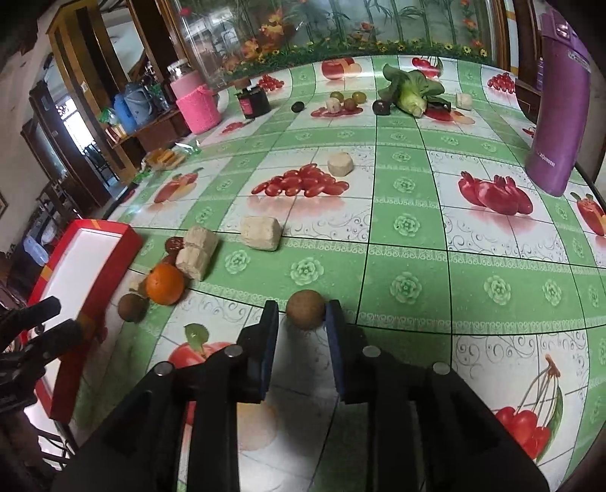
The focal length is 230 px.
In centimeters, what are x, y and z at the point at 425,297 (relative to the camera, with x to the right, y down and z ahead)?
(7.5, 2.9, 12.4)

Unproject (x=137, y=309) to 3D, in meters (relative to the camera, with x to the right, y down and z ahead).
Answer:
(-0.136, 0.050, 0.155)

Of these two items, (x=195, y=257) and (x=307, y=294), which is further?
(x=195, y=257)

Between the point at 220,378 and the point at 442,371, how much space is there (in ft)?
0.244

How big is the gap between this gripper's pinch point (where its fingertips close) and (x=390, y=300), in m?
0.053

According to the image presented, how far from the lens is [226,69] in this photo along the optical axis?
102.8 centimetres

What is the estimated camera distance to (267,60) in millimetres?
960

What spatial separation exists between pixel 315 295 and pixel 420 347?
6.7 centimetres

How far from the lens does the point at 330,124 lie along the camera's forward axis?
0.300 metres

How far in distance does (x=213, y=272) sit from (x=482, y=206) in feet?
0.764

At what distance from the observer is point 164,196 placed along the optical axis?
0.289 m

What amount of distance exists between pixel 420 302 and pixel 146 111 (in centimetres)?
176.1

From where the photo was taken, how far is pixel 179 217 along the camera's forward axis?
0.792 ft

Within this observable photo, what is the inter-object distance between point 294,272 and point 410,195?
0.380 ft

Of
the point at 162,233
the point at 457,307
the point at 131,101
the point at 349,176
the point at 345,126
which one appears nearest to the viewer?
the point at 457,307

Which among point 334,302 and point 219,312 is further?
point 219,312

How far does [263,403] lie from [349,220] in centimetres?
14.0

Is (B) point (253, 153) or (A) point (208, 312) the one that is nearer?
(A) point (208, 312)

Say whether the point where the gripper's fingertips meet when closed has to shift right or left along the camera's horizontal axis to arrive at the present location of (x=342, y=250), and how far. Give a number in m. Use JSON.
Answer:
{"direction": "right", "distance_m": 0.028}

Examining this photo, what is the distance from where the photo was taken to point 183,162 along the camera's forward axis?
357mm

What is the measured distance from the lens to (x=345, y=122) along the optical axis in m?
0.295

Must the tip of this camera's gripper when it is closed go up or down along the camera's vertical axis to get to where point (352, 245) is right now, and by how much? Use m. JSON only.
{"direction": "up", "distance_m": 0.040}

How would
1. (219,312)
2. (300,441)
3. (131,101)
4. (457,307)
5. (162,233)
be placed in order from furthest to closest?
(131,101) > (162,233) > (219,312) > (457,307) > (300,441)

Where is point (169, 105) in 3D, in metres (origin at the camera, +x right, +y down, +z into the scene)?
(-0.869, -0.955, 1.146)

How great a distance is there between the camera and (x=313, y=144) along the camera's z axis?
0.268 m

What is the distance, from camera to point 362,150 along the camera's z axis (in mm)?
235

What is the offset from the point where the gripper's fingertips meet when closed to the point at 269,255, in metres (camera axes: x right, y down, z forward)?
(-0.024, -0.032, 0.045)
